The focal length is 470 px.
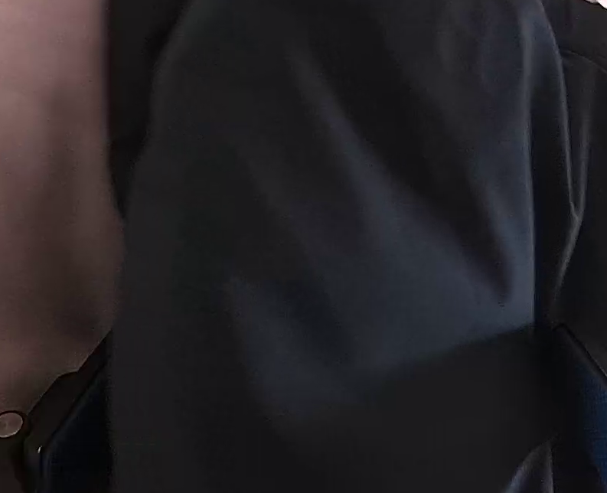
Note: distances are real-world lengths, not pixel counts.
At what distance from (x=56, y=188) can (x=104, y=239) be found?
0.01m

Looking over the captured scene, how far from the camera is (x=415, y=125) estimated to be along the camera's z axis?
0.250 ft

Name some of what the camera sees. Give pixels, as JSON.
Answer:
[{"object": "large dark navy garment", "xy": [357, 155]}]

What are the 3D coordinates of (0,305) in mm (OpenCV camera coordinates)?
(-57, 13, 74)

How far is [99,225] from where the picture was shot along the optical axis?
0.09 metres

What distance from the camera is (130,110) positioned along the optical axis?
8.8cm

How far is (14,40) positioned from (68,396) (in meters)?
0.07

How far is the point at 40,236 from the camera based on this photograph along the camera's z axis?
3.12 inches

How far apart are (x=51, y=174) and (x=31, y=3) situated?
0.125 ft

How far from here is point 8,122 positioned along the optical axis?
7.3cm

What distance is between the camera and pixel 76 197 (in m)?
0.08

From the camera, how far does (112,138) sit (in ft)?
0.29

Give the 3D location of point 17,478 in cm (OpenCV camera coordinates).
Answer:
(-4.6, 3.8, 5.8)

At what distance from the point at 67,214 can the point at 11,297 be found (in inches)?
0.78

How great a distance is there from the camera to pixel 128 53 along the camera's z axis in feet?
0.29
